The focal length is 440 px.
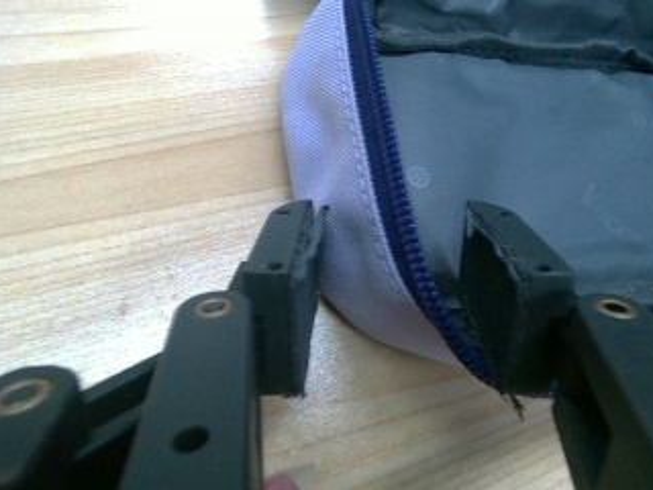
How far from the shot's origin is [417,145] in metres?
0.126

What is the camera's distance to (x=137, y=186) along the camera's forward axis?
11.7 centimetres

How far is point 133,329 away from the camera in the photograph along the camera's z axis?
0.337 ft

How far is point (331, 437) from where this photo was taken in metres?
0.100

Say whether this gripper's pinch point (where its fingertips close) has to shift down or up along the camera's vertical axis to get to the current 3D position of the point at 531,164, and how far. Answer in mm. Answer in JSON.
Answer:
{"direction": "up", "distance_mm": 22}

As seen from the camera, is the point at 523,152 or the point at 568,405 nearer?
the point at 568,405

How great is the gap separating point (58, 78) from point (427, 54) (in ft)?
0.362

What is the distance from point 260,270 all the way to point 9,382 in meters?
0.036

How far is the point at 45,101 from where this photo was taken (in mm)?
123

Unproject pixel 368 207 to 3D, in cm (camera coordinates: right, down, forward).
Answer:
(0.8, -0.7, 8.2)

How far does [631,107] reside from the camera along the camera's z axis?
6.36 inches

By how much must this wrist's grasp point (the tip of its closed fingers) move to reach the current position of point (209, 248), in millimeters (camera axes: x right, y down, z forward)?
(-42, 5, 7)

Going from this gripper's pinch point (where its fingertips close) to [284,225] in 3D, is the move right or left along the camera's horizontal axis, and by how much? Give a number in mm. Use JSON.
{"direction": "left", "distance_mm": 21}

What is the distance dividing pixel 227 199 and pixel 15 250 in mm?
49

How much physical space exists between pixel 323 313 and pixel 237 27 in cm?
10.0

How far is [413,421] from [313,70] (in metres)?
0.085

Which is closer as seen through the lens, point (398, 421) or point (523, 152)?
point (398, 421)

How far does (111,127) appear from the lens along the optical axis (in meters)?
0.123

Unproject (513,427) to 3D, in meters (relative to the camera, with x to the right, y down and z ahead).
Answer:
(0.047, 0.046, 0.107)

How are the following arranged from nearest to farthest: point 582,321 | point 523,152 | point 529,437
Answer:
point 582,321
point 529,437
point 523,152

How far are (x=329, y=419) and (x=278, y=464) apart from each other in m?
0.014

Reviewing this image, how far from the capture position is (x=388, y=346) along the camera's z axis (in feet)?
0.363

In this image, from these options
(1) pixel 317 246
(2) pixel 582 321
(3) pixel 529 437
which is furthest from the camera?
(3) pixel 529 437

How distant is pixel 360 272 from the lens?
8.7cm

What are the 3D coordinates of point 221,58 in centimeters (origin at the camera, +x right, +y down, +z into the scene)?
(-3.2, -5.8, 14.0)

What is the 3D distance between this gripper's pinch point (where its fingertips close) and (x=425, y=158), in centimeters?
3.1

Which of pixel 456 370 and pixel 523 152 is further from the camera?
pixel 523 152
